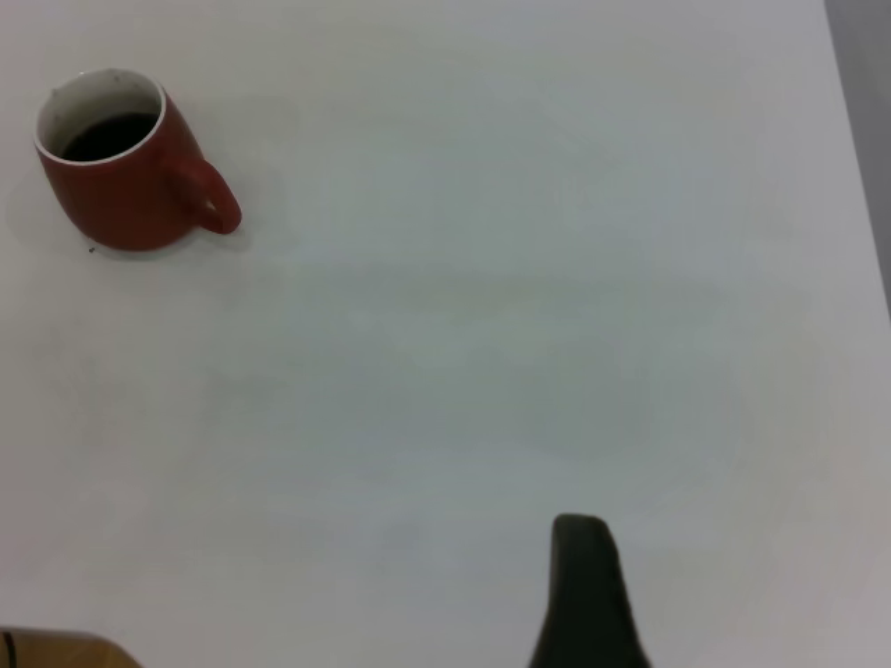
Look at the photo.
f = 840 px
Input: Looking at the red cup at (119, 195), how wide is it, in inches?
Output: 3.8 in
Input: Please report the distance between the lens and the red cup at (119, 195). [inches]
Output: 20.7 in
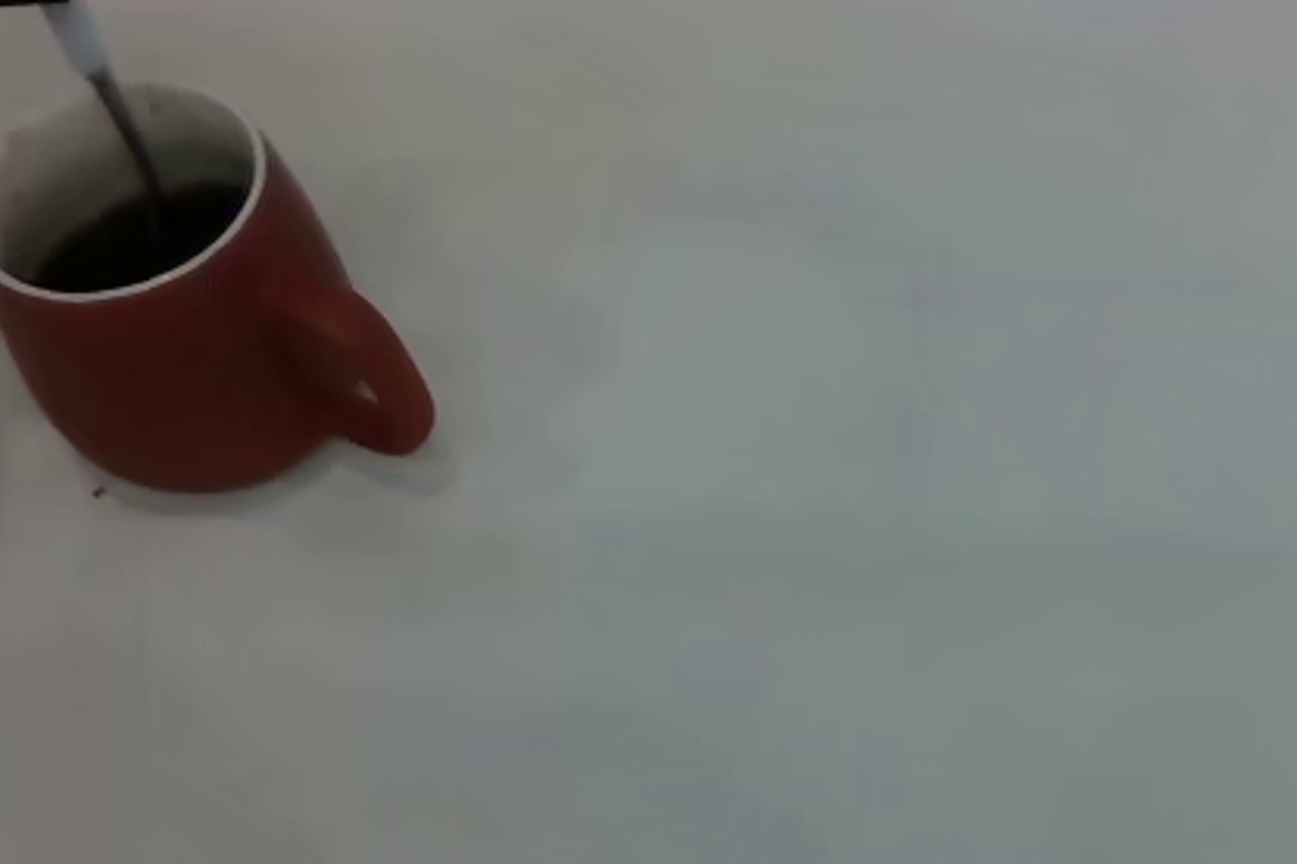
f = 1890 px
Input: Looking at the cup at (166, 322), how wide is it, in inches?
Output: 3.8 in
Input: Please report the distance between the lens and the spoon at (113, 120). [inches]
Output: 21.7 in
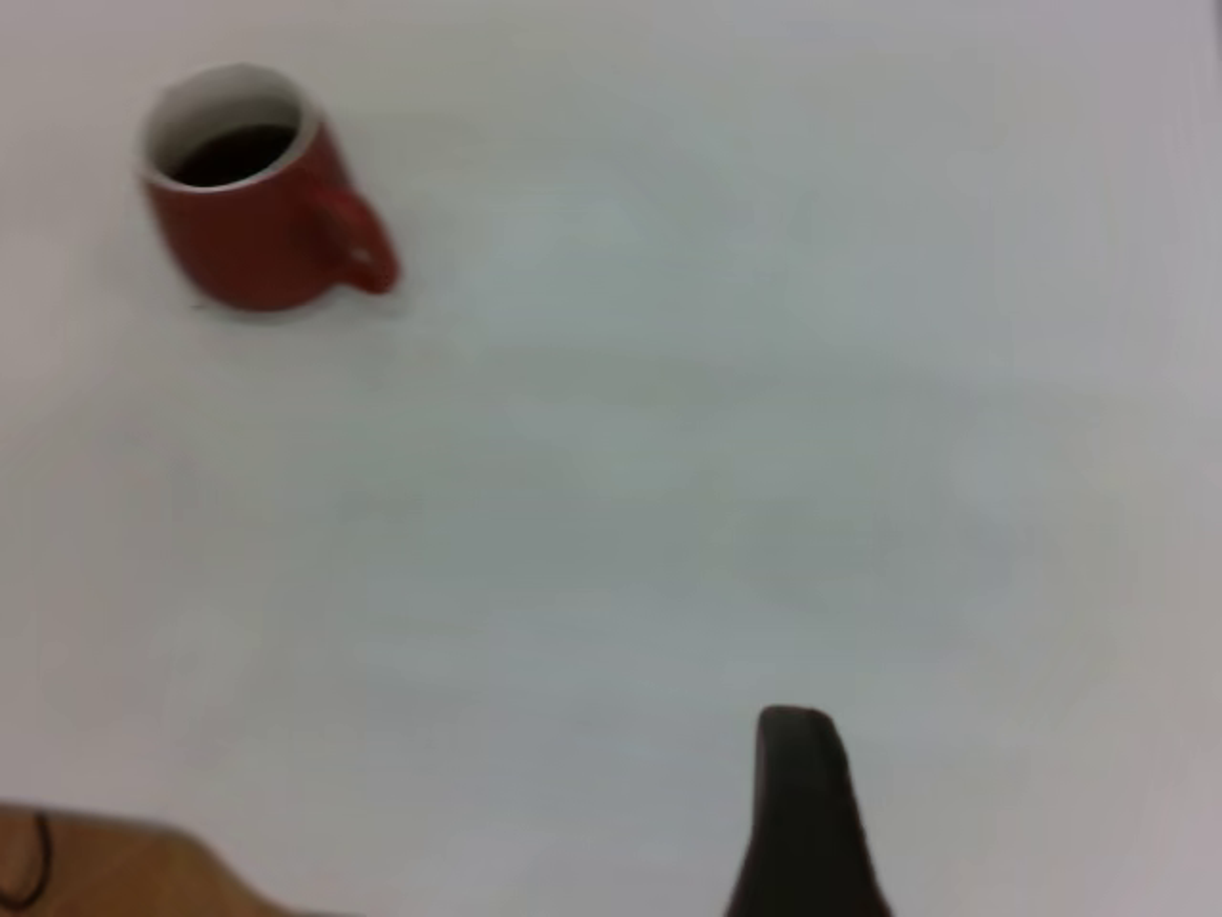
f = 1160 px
Input: Please report the distance between the lens and the cup at (251, 239). [inches]
Output: 21.2 in
